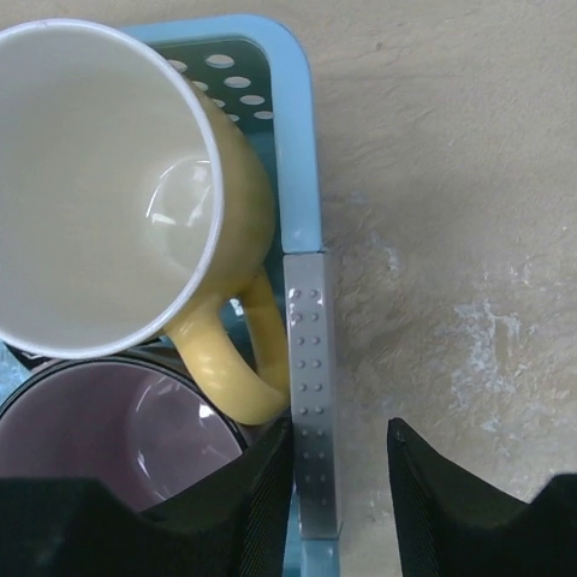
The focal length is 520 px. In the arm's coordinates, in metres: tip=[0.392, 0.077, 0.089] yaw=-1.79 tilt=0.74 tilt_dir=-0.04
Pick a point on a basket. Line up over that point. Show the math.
Basket: pixel (235, 53)
Spot straight below the gripper: (340, 423)
Gap right in the image ≈ -0.028 m
Gap up in the image ≈ 0.103 m
Image right, in the arm's axes = (cos(yaw), sin(yaw)) = (cos(-1.79), sin(-1.79)) = (-0.217, -0.976)
Image up, in the arm's axes = (-sin(yaw), cos(yaw)) = (0.976, -0.217)
Move = gap right × image right + gap up × image up = -0.028 × (-0.217, -0.976) + 0.103 × (0.976, -0.217) = (0.107, 0.005) m
New position = tip + move = (0.392, 0.077) + (0.107, 0.005) = (0.499, 0.082) m
Distance to move = √(0.107² + 0.005²) = 0.107 m
Lined up already (within 0.02 m)? 0.107 ≥ 0.02, so no
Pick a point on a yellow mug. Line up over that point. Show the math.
Yellow mug: pixel (93, 204)
Spot straight below the gripper: (340, 423)
Gap right in the image ≈ -0.080 m
Gap up in the image ≈ 0.064 m
Image right, in the arm's axes = (cos(yaw), sin(yaw)) = (cos(-1.79), sin(-1.79)) = (-0.217, -0.976)
Image up, in the arm's axes = (-sin(yaw), cos(yaw)) = (0.976, -0.217)
Move = gap right × image right + gap up × image up = -0.080 × (-0.217, -0.976) + 0.064 × (0.976, -0.217) = (0.080, 0.064) m
New position = tip + move = (0.392, 0.077) + (0.080, 0.064) = (0.472, 0.141) m
Distance to move = √(0.080² + 0.064²) = 0.102 m
Lined up already (within 0.02 m)? 0.102 ≥ 0.02, so no
